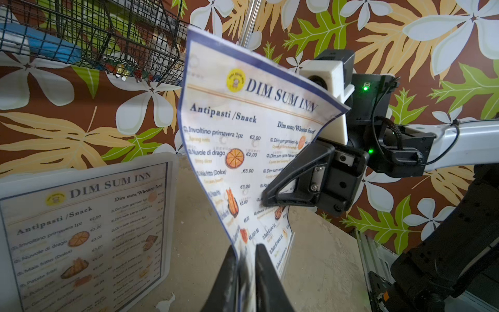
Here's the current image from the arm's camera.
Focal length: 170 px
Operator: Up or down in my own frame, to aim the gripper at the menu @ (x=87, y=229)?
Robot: Down.
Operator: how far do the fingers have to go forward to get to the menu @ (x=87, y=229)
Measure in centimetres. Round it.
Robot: 7 cm.
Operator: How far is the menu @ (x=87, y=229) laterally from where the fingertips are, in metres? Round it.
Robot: 0.17 m to the left.
